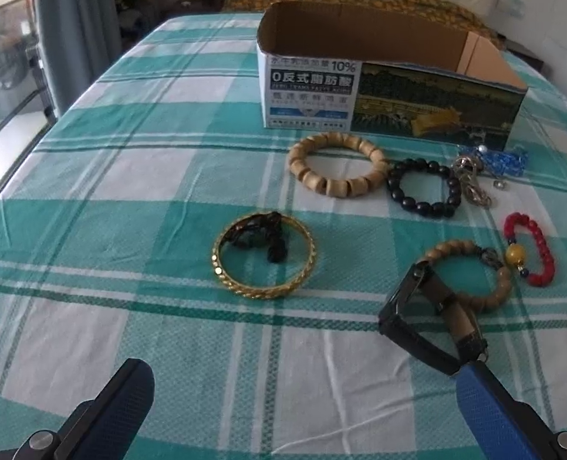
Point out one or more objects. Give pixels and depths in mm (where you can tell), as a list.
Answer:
- teal checked tablecloth (166,199): 275 mm
- wooden bead bracelet (339,162)

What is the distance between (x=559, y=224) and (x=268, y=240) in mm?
281

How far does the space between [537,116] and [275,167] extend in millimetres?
449

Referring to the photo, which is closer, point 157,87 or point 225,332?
point 225,332

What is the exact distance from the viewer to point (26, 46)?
141.0 centimetres

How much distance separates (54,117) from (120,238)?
188.3 cm

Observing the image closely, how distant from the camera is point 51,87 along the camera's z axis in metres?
1.440

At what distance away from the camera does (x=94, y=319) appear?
199mm

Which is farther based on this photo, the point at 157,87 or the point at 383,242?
the point at 157,87

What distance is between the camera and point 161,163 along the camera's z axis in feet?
1.015

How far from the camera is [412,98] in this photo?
0.318 m

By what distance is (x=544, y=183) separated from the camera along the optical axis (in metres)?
0.325

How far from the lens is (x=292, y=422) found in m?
0.164

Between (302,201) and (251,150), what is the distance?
8.1cm

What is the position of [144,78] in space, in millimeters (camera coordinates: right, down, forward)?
(-193, -213, 447)

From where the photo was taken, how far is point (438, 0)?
1.863 meters

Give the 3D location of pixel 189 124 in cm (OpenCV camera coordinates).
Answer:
(-9.7, -11.0, 35.5)

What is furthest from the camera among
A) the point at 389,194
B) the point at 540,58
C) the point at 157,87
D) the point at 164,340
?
the point at 540,58
